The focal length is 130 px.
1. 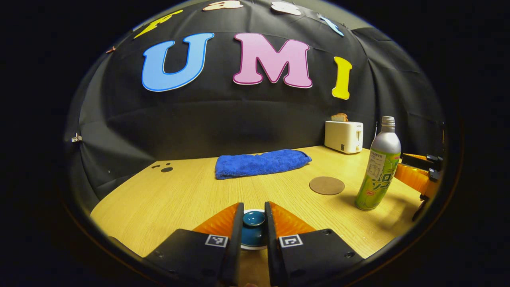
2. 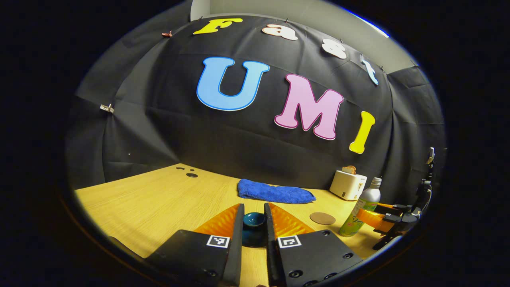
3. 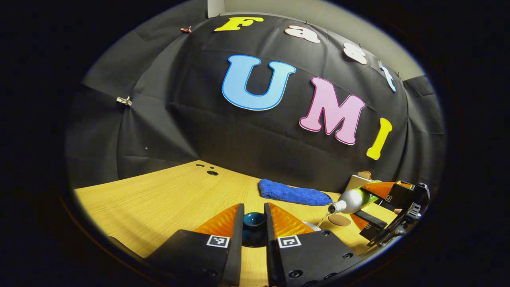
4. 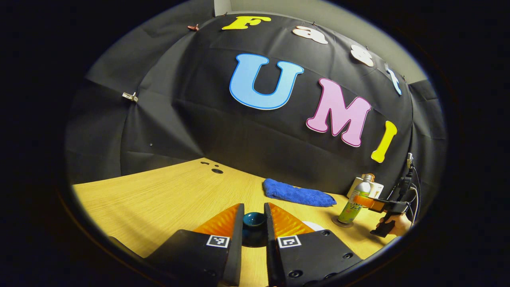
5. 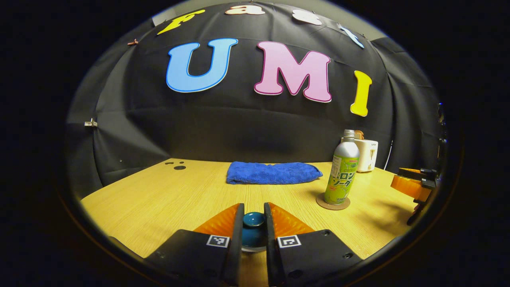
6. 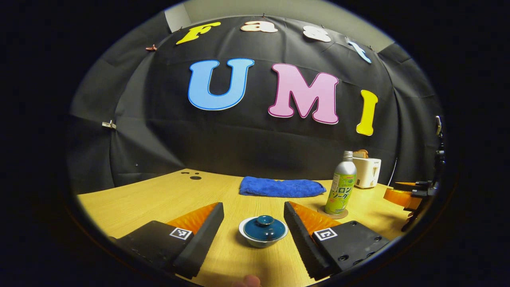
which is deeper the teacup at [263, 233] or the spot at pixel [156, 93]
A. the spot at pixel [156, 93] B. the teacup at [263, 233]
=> A
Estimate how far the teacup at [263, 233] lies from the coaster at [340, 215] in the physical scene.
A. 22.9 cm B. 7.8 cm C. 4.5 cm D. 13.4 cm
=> A
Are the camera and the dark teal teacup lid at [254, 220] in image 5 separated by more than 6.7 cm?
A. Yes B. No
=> A
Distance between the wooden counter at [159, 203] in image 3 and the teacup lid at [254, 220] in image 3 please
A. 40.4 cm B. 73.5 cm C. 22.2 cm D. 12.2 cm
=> C
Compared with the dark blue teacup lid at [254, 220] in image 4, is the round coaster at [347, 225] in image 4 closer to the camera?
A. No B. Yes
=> A
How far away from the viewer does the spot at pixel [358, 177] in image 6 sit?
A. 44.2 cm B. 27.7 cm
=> A
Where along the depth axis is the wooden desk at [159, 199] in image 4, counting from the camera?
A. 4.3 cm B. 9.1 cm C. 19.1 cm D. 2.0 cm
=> C
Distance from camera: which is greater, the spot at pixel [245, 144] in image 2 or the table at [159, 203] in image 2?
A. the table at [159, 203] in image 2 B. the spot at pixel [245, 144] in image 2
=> B
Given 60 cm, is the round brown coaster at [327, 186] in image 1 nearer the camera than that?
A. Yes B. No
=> A
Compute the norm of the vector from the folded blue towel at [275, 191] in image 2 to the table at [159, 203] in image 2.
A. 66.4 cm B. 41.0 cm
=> B
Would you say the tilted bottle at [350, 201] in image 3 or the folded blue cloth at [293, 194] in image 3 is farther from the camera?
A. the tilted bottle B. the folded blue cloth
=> B
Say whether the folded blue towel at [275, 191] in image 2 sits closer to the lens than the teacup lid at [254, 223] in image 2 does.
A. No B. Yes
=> A
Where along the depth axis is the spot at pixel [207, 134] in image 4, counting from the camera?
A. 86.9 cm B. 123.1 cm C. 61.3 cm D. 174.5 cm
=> C
